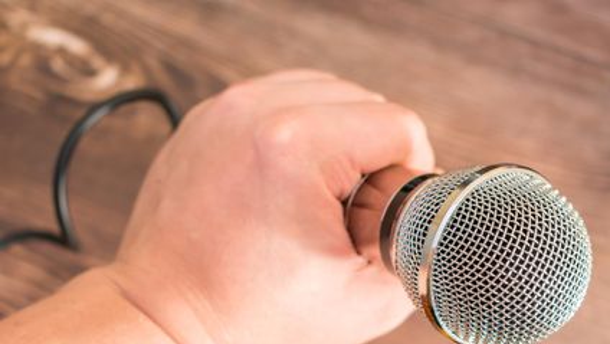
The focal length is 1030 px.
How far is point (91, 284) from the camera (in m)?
0.342
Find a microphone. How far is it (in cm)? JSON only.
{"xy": [476, 248], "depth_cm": 26.5}
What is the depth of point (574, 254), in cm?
26.7
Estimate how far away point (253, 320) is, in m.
0.335
